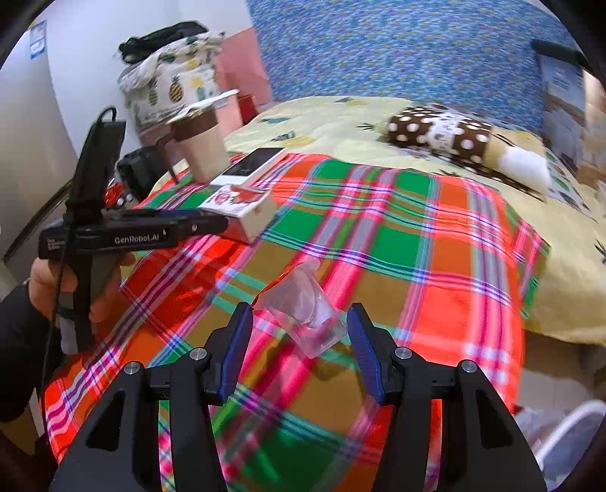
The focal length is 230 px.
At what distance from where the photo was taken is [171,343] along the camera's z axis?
0.18 m

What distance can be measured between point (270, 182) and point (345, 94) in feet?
3.66

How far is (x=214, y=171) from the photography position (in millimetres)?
380

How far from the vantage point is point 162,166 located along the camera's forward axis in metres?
0.95

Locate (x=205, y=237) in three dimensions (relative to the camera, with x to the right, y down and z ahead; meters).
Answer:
(-0.110, -0.018, 0.268)

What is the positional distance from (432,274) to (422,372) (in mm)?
138

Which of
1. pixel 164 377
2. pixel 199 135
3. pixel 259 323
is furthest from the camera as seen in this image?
pixel 199 135

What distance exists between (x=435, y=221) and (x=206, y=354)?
0.24 m

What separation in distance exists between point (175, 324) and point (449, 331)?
23.1 centimetres

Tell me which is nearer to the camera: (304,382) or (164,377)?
(164,377)

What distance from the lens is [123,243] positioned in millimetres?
139

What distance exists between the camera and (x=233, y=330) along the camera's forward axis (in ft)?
0.29

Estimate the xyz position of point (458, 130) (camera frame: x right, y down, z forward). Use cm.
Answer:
(40.9, -30.6, 42.2)

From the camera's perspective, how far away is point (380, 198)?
0.25 metres

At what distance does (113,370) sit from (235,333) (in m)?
0.19

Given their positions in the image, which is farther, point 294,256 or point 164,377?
point 294,256

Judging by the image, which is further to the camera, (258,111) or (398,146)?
(258,111)

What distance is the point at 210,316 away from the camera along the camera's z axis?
0.19 meters

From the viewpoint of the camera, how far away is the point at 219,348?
78 millimetres

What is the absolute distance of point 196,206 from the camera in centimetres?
32.9

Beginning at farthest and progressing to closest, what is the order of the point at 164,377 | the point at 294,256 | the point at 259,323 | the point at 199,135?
the point at 199,135 → the point at 294,256 → the point at 259,323 → the point at 164,377

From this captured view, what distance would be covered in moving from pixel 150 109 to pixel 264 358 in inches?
46.88

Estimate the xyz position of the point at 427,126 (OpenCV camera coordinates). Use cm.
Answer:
(34.0, -32.6, 47.6)
